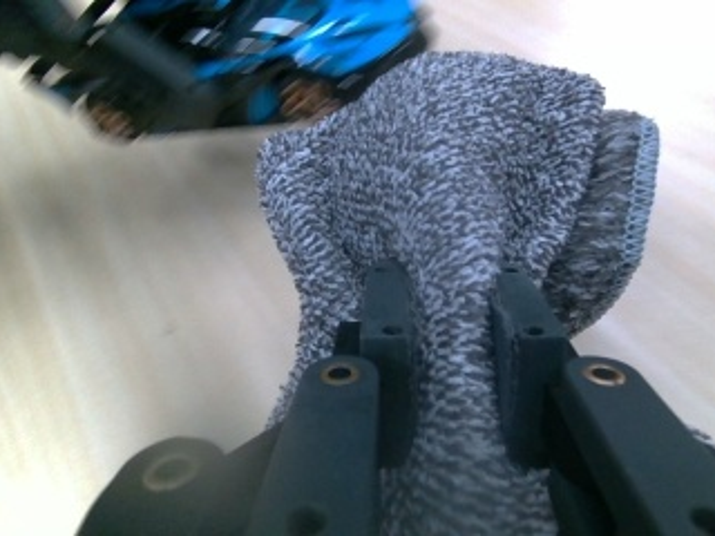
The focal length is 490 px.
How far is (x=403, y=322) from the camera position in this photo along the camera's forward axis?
7.9 cm

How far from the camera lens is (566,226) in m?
0.104

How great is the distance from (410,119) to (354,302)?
44 millimetres

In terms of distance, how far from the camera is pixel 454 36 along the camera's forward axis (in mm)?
274

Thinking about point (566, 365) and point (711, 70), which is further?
point (711, 70)

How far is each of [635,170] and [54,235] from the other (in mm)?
255

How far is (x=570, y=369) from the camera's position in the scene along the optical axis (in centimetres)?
6.9

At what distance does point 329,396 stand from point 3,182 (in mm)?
293

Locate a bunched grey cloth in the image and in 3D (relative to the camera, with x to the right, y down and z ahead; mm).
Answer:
(463,188), at (22, -16, 97)

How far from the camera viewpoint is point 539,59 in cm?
25.0

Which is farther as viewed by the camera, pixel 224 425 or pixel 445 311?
pixel 224 425

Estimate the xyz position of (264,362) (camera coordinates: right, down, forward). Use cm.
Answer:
(-3.4, 3.6, 18.6)

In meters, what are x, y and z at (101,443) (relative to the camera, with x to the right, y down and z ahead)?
(-0.092, 0.064, 0.183)

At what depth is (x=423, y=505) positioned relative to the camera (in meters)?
0.076

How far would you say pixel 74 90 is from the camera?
168mm

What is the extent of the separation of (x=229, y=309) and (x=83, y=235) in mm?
95

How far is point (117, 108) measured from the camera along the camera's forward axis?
0.167 metres

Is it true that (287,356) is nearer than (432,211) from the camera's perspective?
No
